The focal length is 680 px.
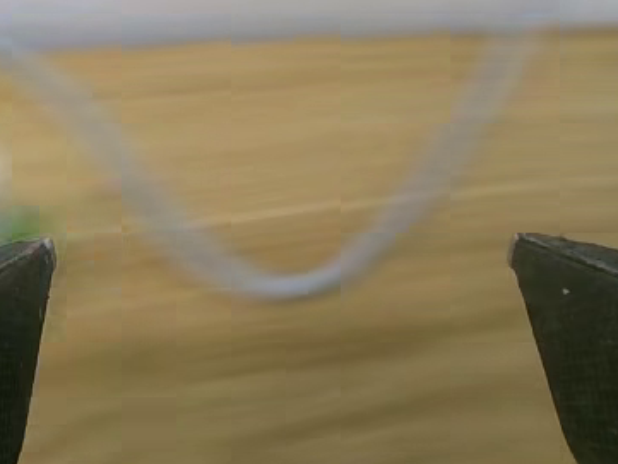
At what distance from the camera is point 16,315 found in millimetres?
81

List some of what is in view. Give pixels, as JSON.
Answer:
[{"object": "cable", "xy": [396, 228]}]

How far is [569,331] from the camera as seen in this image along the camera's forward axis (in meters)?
0.091

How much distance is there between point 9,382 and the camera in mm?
78

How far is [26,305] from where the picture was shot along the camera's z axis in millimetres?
85

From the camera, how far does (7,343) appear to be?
0.078m
